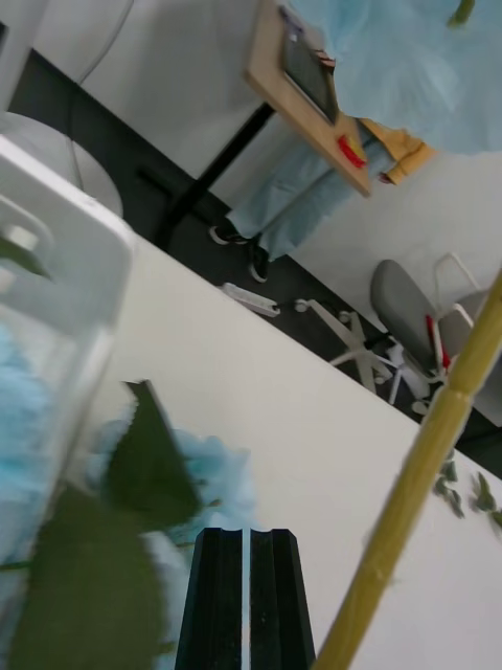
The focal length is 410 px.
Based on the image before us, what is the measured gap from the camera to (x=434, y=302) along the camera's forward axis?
7.146 ft

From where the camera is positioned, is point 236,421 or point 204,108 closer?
point 236,421

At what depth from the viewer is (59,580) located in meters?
0.197

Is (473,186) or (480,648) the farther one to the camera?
(473,186)

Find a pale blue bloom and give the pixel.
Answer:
(398, 63)

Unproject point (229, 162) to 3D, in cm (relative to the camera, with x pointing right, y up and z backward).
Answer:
(-6.8, 61.5, -145.8)

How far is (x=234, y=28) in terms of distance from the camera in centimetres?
149.9

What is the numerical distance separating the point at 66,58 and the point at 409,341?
1802mm

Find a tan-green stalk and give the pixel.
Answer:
(429,462)

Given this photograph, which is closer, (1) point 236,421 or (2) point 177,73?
(1) point 236,421

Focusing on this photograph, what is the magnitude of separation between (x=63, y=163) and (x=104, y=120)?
0.530m

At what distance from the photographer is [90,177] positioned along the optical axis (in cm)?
143.9

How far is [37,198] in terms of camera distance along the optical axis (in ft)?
0.808

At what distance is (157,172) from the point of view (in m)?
1.816

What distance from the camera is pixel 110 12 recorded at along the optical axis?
1.490 meters

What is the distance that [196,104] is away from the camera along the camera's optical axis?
5.598ft

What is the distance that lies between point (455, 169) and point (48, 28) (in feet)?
5.825

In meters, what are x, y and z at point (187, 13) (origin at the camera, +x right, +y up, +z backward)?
(-0.222, 1.172, -1.473)

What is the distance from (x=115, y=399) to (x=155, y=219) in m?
1.452
